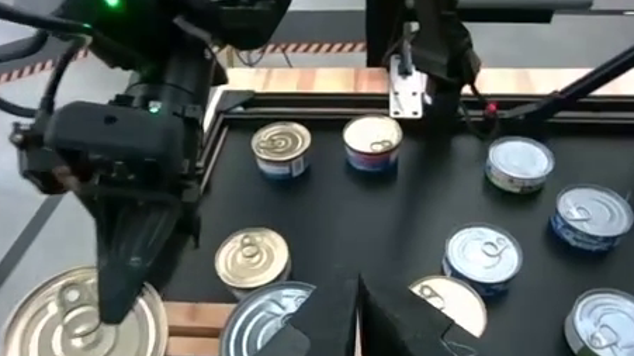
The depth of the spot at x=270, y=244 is 54.4 centimetres.
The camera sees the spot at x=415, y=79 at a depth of 79.5 centimetres.
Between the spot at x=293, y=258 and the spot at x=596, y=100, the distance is 54.6 centimetres.
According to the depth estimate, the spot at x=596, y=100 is 72.7 centimetres from the camera.
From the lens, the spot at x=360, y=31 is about 267.9 centimetres away.
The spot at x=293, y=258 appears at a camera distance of 57.8 centimetres.
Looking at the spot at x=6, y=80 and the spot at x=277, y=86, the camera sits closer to the spot at x=277, y=86.
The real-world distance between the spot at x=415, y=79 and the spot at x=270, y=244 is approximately 41.9 centimetres.
